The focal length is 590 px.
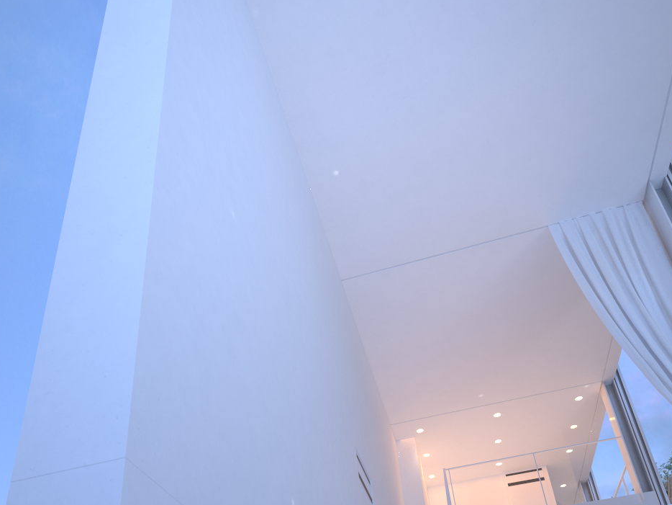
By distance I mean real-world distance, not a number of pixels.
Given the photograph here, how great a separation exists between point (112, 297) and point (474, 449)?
4.96 m

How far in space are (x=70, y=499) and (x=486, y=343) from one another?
3904 millimetres

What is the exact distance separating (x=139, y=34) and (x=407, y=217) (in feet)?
7.01

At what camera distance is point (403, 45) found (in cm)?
303

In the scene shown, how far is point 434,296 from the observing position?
4.01 m

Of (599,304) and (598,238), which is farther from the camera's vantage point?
(598,238)

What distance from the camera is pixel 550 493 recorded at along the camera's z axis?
5471 millimetres

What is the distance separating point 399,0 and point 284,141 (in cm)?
68

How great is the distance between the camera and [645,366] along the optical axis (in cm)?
287

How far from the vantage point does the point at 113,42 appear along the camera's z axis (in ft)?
5.54

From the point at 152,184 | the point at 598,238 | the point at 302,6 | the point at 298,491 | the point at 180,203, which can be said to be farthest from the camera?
the point at 598,238

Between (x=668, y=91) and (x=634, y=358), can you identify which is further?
(x=668, y=91)

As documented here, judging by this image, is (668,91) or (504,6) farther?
(668,91)

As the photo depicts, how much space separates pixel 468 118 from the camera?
3266 millimetres

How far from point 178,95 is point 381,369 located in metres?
3.21

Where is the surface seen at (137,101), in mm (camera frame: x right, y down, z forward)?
(-424, -297, 1460)

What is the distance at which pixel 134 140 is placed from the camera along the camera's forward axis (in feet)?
4.45

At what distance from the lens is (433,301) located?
4.04 m

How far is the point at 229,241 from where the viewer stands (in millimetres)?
1626

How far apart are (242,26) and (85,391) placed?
197 centimetres

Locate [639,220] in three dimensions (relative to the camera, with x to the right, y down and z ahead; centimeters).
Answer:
(165, -15, 355)

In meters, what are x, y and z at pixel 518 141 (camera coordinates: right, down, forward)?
(0.90, -0.50, 3.37)

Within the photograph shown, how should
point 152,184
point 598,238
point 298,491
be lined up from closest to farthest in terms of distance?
point 152,184 → point 298,491 → point 598,238
